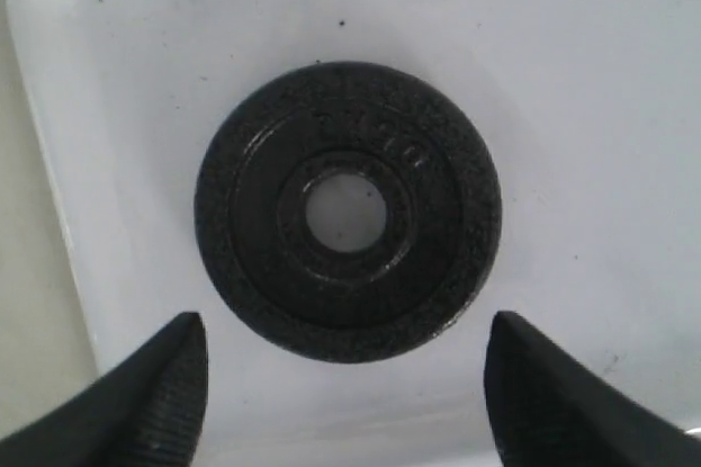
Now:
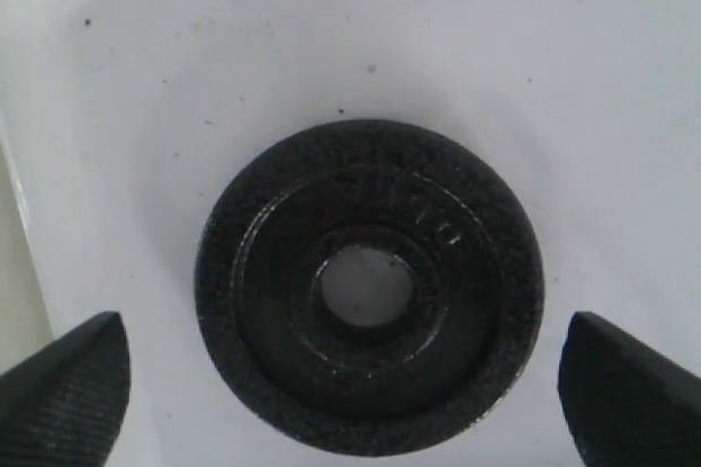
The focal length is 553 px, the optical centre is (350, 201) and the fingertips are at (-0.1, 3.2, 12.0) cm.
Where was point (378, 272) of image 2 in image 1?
[356, 201]
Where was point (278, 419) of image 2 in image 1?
[271, 330]
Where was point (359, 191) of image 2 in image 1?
[334, 122]
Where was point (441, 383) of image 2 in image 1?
[414, 289]
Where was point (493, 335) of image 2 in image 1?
[457, 244]
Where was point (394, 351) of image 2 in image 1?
[371, 262]
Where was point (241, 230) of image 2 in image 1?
[233, 161]
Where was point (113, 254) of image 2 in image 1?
[123, 197]
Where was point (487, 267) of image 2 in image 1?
[448, 183]
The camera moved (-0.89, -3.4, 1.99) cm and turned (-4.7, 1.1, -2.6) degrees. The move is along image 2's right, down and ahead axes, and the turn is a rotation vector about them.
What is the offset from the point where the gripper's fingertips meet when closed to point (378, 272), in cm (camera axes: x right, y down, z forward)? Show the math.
In image 1: (356, 201)
Lens distortion: small
Corrected for the turn = (356, 201) rotated by (4.7, -1.1, 2.6) degrees = (346, 156)
Parallax in y = 156 - 272 = -116 px
Pixels from centre = 156 - 201 = -45 px
Depth = (focal length · move down - pixels from centre · move ahead) / parallax = (553 · (-3.4) - (-45) · 1.99) / (-116) = (-1880.2 - (-89.55)) / (-116) = -1790.65 / (-116) = 15.4 cm
Right of the camera = (x - centre x) · depth / focal length = (378 - 350) · 15.4 / 553 = 0.8 cm
Down from the camera = (y - centre y) · depth / focal length = (272 - 201) · 15.4 / 553 = 2.0 cm
From the fingertips = (right, down, depth) - fingertips = (0.8, 2.0, 15.4) - (-0.1, 3.2, 12.0) = (0.9, -1.2, 3.4) cm
Between the fingers? no
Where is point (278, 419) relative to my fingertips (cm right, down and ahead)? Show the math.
In image 1: (271, 330)
Lens distortion: small
Corrected for the turn = (271, 330) rotated by (4.7, -1.1, 2.6) degrees = (257, 279)
Parallax in y = 279 - 419 = -140 px
Pixels from centre = 279 - 201 = 78 px
Depth = (focal length · move down - pixels from centre · move ahead) / parallax = (553 · (-3.4) - 78 · 1.99) / (-140) = (-1880.2 - 155.22) / (-140) = -2035.42 / (-140) = 14.5 cm
Right of the camera = (x - centre x) · depth / focal length = (278 - 350) · 14.5 / 553 = -1.9 cm
Down from the camera = (y - centre y) · depth / focal length = (419 - 201) · 14.5 / 553 = 5.7 cm
From the fingertips = (right, down, depth) - fingertips = (-1.9, 5.7, 14.5) - (-0.1, 3.2, 12.0) = (-1.8, 2.5, 2.5) cm
Between the fingers? no
